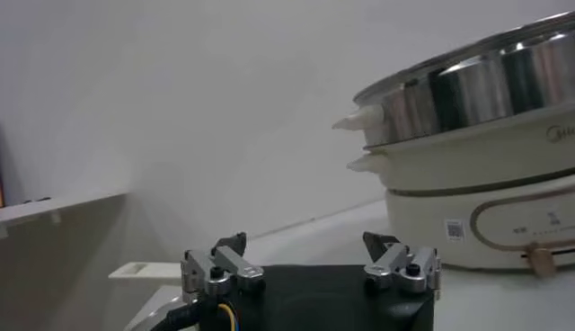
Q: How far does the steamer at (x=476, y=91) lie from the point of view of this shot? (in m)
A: 0.270 m
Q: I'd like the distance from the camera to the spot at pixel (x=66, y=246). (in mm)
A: 706 mm
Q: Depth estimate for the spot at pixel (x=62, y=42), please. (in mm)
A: 682 mm
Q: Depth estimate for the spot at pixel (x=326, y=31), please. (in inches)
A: 28.1 in
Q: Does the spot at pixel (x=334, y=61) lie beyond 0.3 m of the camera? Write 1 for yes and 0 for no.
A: 1
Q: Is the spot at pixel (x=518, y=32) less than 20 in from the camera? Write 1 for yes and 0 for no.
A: 1
